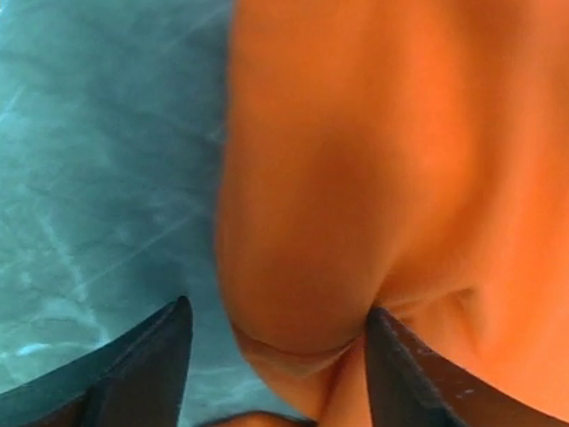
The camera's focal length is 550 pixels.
Is the orange cloth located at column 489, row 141 within a radius of 2 inches around the gripper fingertips? Answer yes or no. no
